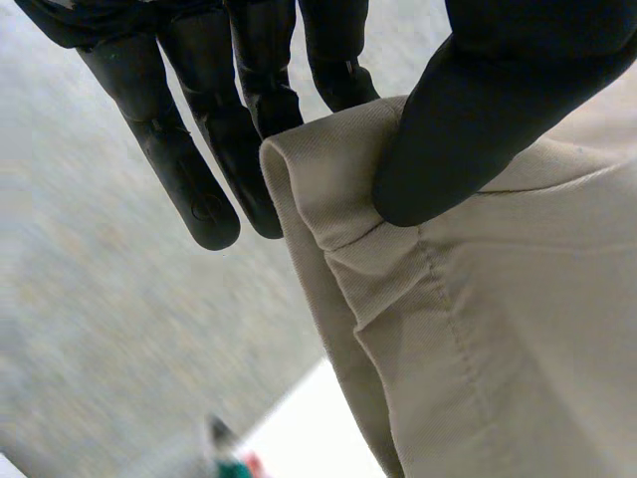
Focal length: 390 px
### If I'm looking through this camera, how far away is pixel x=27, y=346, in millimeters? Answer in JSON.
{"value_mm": 603}

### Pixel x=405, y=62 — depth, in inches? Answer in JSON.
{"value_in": 31.3}

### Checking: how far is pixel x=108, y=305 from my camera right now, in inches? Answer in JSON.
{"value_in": 25.0}

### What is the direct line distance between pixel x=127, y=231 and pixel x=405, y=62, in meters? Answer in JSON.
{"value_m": 0.623}

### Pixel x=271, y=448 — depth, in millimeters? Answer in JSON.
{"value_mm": 568}

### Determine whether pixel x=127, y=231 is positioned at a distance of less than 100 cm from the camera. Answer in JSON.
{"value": true}

